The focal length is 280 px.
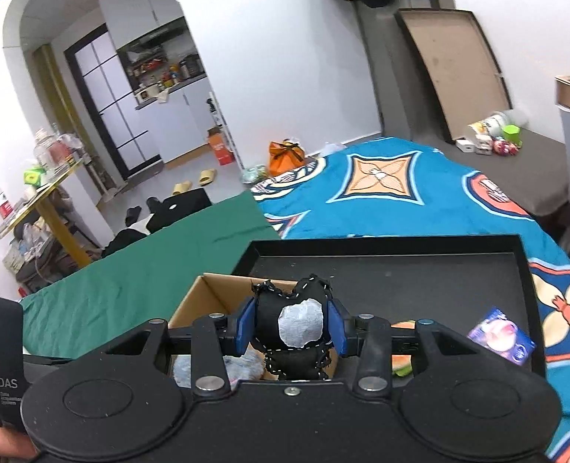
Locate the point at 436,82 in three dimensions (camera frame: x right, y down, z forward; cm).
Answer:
(40.5, -40.4, 58.4)

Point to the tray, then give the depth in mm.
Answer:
(396, 267), 347 mm

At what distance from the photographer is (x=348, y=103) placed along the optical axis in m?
1.513

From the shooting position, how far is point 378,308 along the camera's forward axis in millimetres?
313

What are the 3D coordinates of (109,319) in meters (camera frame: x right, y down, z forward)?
(-0.366, 0.180, 0.471)

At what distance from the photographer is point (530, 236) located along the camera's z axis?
0.284 metres

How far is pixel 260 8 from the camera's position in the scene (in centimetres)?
109.6

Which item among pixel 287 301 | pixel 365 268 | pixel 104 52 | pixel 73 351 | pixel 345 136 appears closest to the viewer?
pixel 287 301

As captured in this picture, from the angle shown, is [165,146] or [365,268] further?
[165,146]

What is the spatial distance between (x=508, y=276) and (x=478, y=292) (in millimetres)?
52

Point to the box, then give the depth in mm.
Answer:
(207, 296), 314 mm

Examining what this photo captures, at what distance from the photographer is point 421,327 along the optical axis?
81 millimetres

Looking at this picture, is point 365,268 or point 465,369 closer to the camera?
point 465,369

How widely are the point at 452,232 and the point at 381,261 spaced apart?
12.6 centimetres

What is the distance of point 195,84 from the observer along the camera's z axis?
7.330 feet

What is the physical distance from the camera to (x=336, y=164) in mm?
622

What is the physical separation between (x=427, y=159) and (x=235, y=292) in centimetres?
47.8

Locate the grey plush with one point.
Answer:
(233, 367)

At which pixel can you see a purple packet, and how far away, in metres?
(502, 335), 0.202 metres

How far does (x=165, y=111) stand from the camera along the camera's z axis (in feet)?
7.577

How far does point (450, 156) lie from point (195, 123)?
2.418 m
